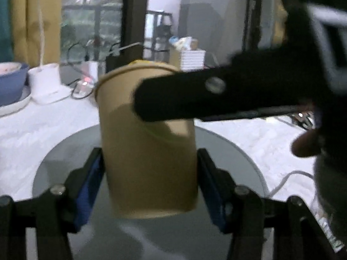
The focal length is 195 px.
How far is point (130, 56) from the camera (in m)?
0.695
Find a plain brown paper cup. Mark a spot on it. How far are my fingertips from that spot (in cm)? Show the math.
Where the fingertips would meet: at (148, 155), depth ≈ 13.1 cm
Plain brown paper cup: at (146, 139), depth ≈ 9.4 cm
Forward = object depth - fingertip depth = 9.4 - 13.1 = -3.7 cm
Right of the fingertips ≈ -0.1 cm
Down from the fingertips ≈ -1.8 cm
Distance = √(forward² + right² + down²) = √((-3.7)² + (-0.1)² + (-1.8)²) = 4.1 cm
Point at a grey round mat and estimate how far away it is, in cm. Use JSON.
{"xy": [229, 153], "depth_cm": 30.1}
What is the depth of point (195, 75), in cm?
6.6
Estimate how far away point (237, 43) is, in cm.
114.7
